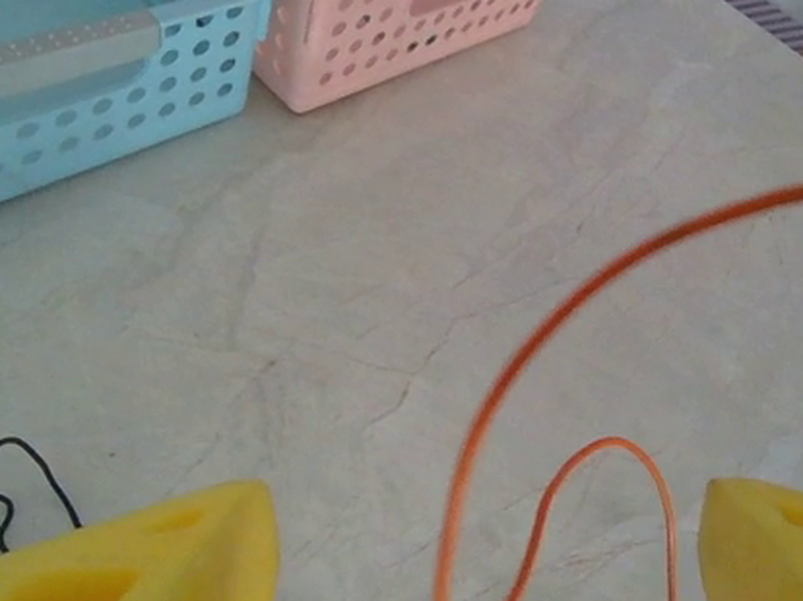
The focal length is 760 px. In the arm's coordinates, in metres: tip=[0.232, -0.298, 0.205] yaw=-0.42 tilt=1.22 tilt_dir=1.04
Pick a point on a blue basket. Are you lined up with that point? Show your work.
Blue basket: pixel (18, 64)
Spot straight below the gripper: below the picture
Gap right in the picture ~ -0.130 m
Gap up in the picture ~ 0.172 m
Picture right, in the arm's axes = (cos(yaw), sin(yaw)) = (cos(-0.42), sin(-0.42)) = (0.913, -0.408)
Picture up, in the arm's axes = (-sin(yaw), cos(yaw)) = (0.408, 0.913)
Move = gap right * picture right + gap up * picture up = -0.130 * (0.913, -0.408) + 0.172 * (0.408, 0.913) = (-0.049, 0.210) m
Target = tip + move = (0.232, -0.298) + (-0.049, 0.210) = (0.183, -0.088) m
Distance to move = sqrt((-0.049)**2 + 0.210**2) = 0.216 m
Lined up (within 0.02 m)? 0.216 >= 0.02, so no
